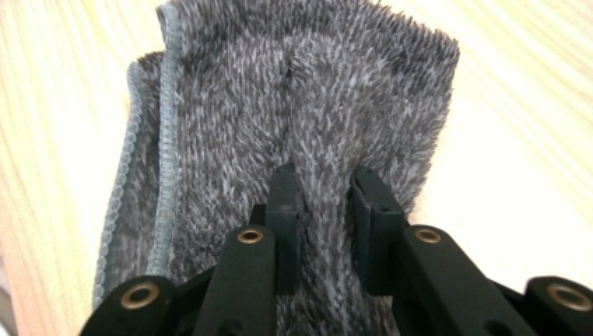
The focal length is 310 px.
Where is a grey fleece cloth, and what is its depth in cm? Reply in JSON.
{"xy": [305, 83], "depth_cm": 12.0}
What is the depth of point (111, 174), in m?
0.132
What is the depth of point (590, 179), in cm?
12.9
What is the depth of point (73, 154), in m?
0.137
